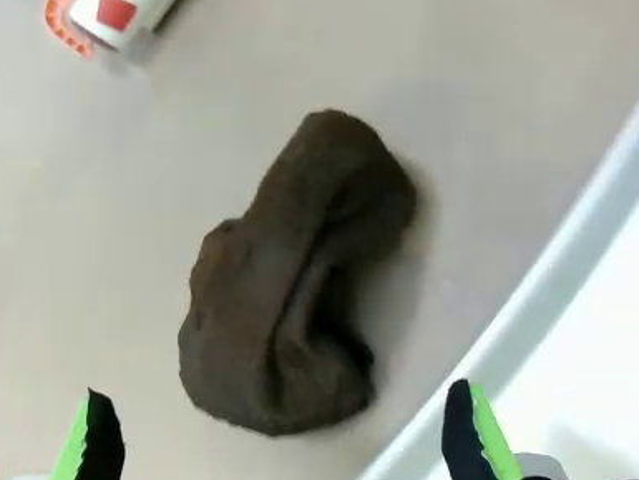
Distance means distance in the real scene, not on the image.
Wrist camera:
* **range pixel <5, 203> to pixel <47, 248>:** 78 millimetres
* **range pixel <535, 112> to the cloth at <299, 279>:** 131 millimetres
* **range pixel <573, 156> to pixel <414, 196>:** 74 millimetres
